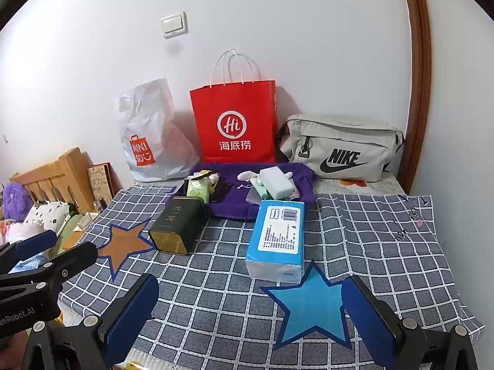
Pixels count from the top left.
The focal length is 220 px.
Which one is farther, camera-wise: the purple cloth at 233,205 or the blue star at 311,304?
The purple cloth

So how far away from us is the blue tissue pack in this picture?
13.3 inches

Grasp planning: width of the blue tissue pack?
3.5 inches

